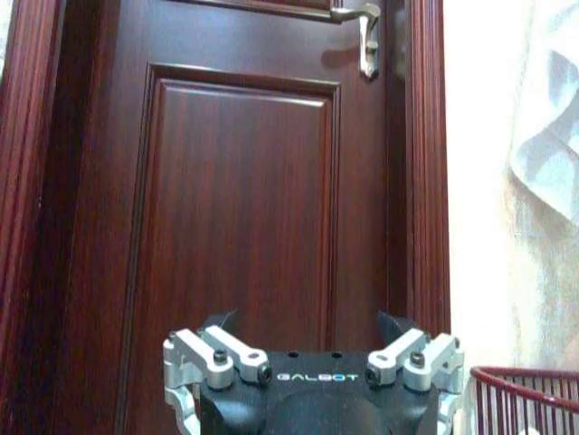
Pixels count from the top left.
Input: How far away does the surface at column 396, row 310 sit from the point where this was shot? Reply in plain English.
Output: Roughly 60.3 cm from the viewpoint.
Input: What's the camera's distance to the surface at column 64, row 206? Reply in plain English.
Output: 56.7 cm, roughly.
Input: What is the depth separation between the surface at column 75, row 72 and the surface at column 268, row 20, the farther of the two? Reply in plain English.
Output: by 12.2 cm
Input: Distance between the surface at column 396, row 310 and the surface at column 307, row 153 please
Reply in plain English.
Output: I get 32.1 cm.
Input: does the surface at column 216, row 204 sit further than 100 cm away from the lens
Output: no
Input: Give me the range from the camera to the surface at column 23, row 284. Reply in plain English.
Output: I'd estimate 49.2 cm.
Input: How far off is the surface at column 307, row 153 from whoever took this picture? Reply in plain English.
Output: The surface at column 307, row 153 sits about 67.7 cm away.
Input: Any idea how far the surface at column 64, row 206 is from the surface at column 75, row 72? Reply in plain English.
Output: Straight line: 20.2 cm.
